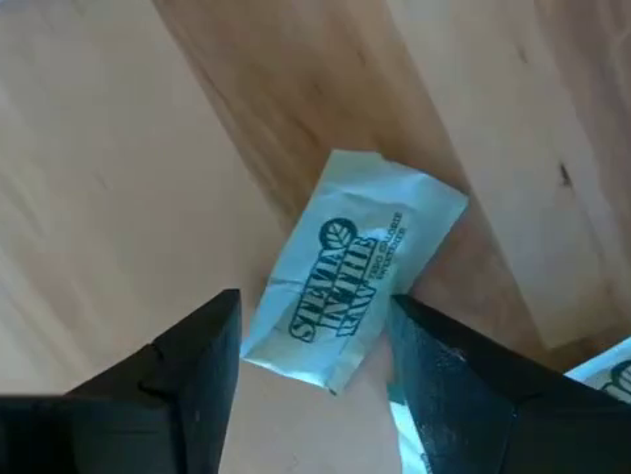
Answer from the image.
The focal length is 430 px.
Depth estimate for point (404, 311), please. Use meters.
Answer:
I'd estimate 0.098 meters.
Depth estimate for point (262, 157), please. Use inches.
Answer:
Approximately 4.0 inches.
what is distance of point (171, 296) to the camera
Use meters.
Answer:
Depth: 0.113 meters.
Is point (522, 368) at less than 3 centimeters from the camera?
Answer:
nope
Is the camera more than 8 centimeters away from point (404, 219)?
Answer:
yep
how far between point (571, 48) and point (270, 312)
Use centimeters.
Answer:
Estimated: 8.9 centimeters.
